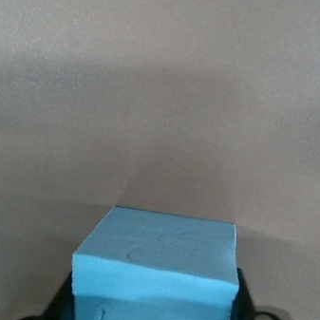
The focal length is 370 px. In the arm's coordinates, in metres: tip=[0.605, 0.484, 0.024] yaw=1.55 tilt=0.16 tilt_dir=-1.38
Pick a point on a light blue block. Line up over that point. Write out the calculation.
Light blue block: pixel (155, 288)
Where the gripper would land: (155, 285)
Gap right in the picture: about 0.006 m
Gap up in the picture: about 0.015 m
Picture right, in the arm's axes = (cos(yaw), sin(yaw)) = (cos(1.55), sin(1.55)) = (0.021, 1.000)
Picture up, in the arm's axes = (-sin(yaw), cos(yaw)) = (-1.000, 0.021)
Move = gap right * picture right + gap up * picture up = 0.006 * (0.021, 1.000) + 0.015 * (-1.000, 0.021) = (-0.015, 0.006) m
New position = tip + move = (0.605, 0.484) + (-0.015, 0.006) = (0.590, 0.490) m
Distance to move = sqrt((-0.015)^2 + 0.006^2) = 0.016 m
Lined up before the move (within 0.02 m)? 0.016 < 0.02, so yes
